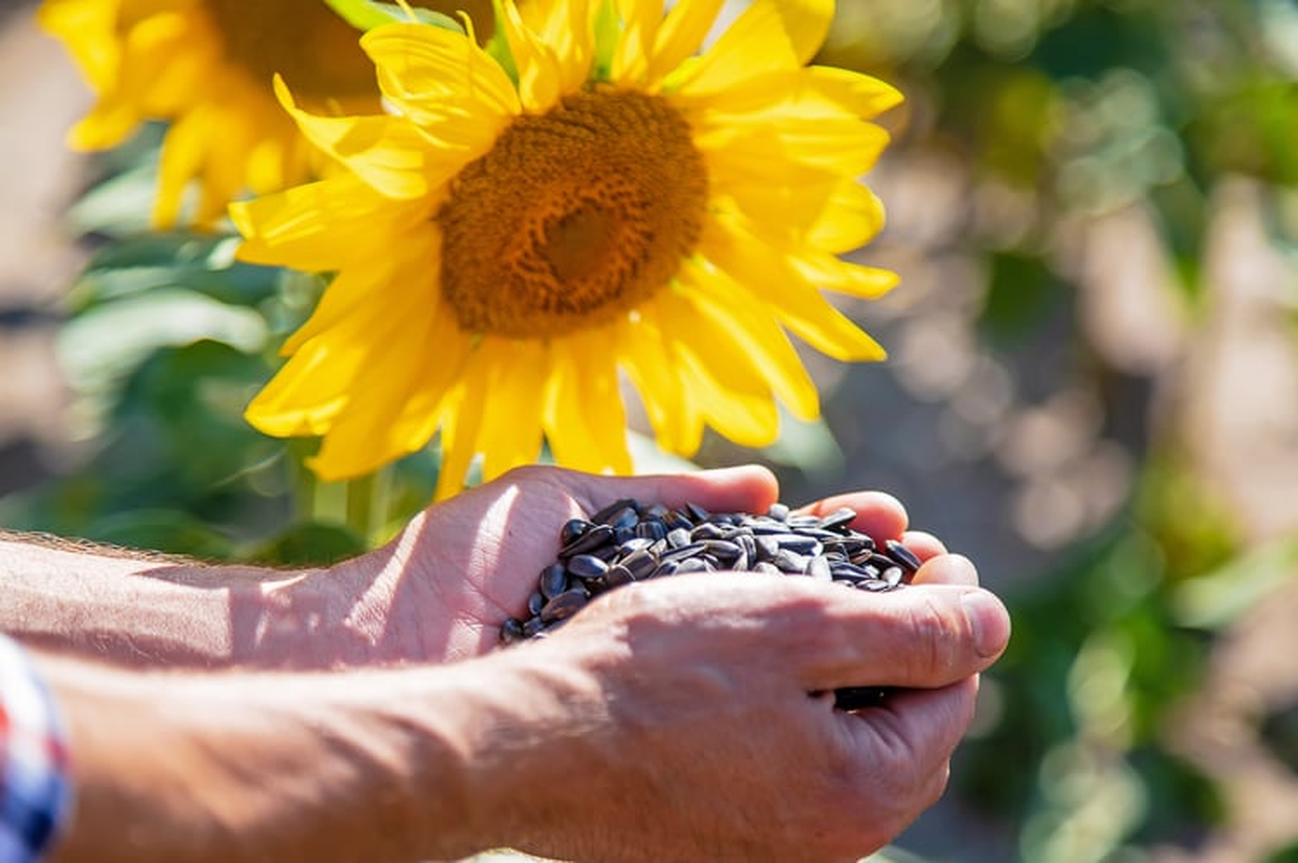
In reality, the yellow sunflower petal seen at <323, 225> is 2.8 cm wide.
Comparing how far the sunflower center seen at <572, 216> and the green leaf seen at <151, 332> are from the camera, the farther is the green leaf.
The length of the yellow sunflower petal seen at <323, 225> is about 6.1 cm.
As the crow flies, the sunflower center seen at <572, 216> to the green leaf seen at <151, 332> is 25.6 cm.
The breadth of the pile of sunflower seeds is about 8.1 cm.
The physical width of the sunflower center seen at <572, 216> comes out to 10.0 cm.
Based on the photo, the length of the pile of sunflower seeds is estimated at 12.6 cm.
